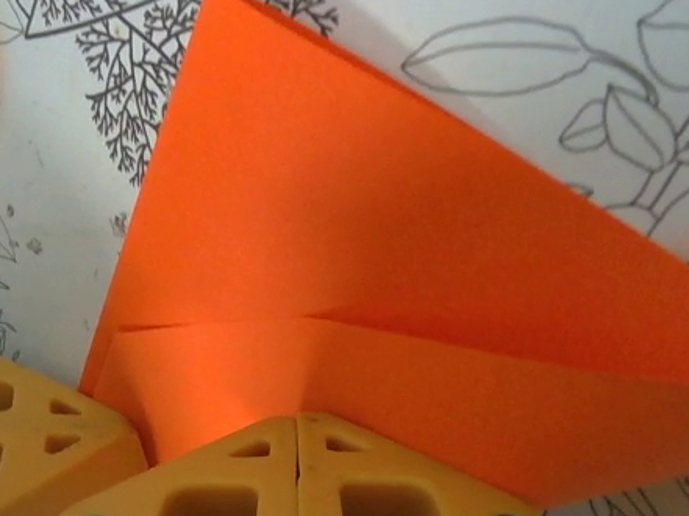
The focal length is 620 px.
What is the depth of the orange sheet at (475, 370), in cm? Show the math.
Actual size ≈ 7.8 cm
Endpoints: (141, 195), (674, 475)
Apparent size = √((674 - 141)² + (475 - 195)²) = 602 px
Distance from the camera = focal length × actual size / apparent size = 620 × 7.8 / 602 = 8.0 cm
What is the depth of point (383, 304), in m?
0.079
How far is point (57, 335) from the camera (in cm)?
12.5
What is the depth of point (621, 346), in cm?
6.5
